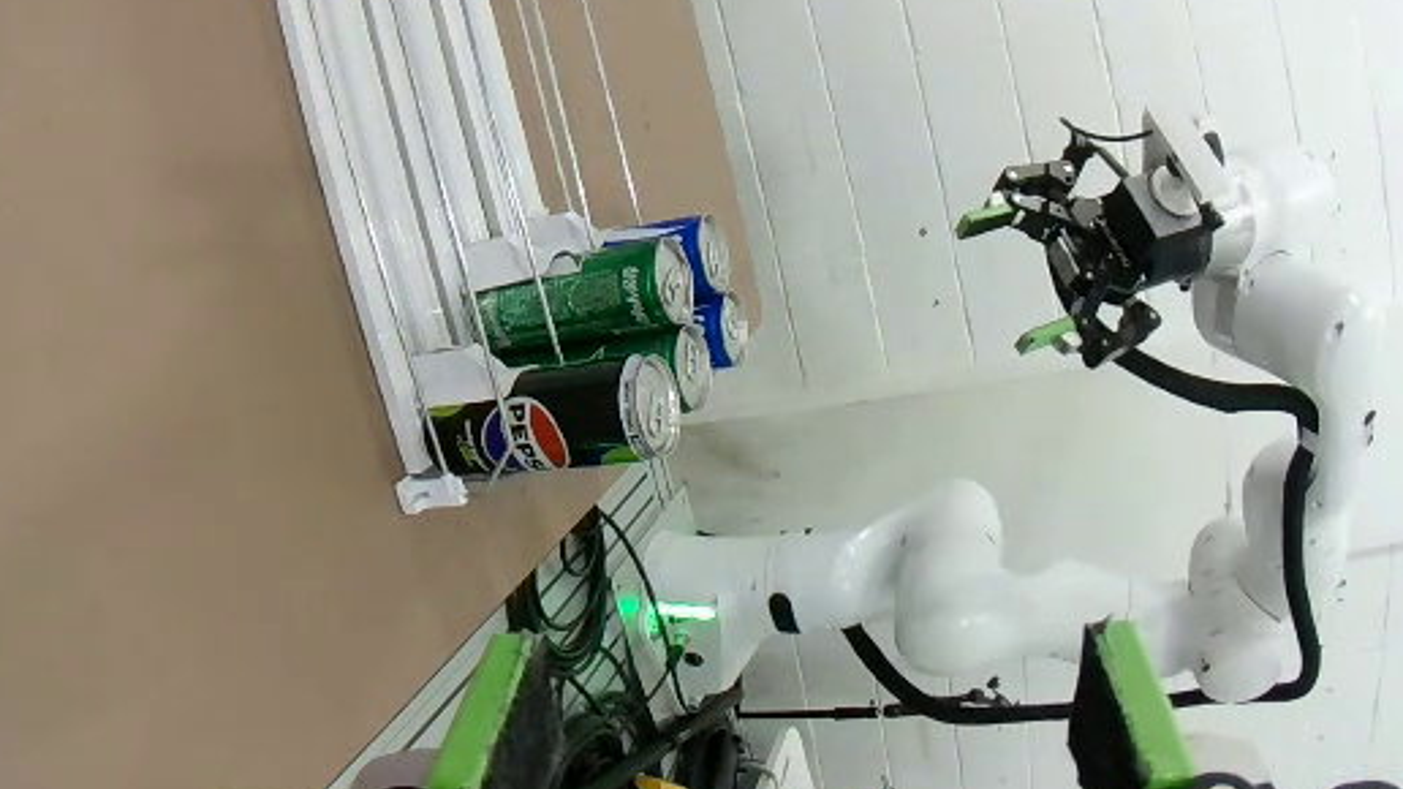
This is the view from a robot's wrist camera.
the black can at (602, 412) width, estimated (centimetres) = 5.2
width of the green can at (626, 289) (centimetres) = 4.3
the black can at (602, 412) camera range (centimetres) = 48.7
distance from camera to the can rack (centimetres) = 55.6
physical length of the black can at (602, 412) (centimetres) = 13.4
